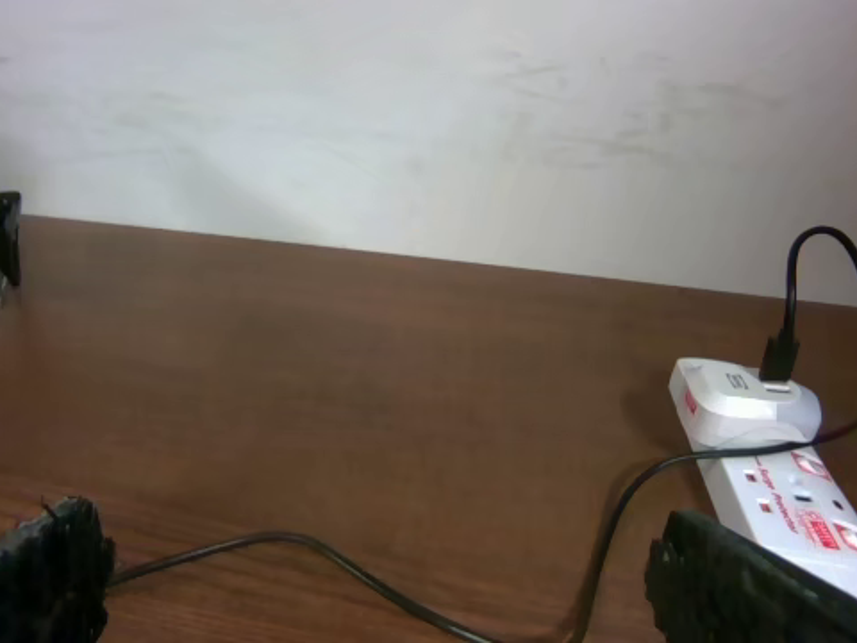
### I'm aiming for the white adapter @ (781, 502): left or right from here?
Right

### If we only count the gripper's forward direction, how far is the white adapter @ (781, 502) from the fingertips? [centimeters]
~16.3 cm

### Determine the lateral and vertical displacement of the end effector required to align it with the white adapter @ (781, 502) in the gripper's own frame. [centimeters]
20.6 cm right / 14.1 cm down

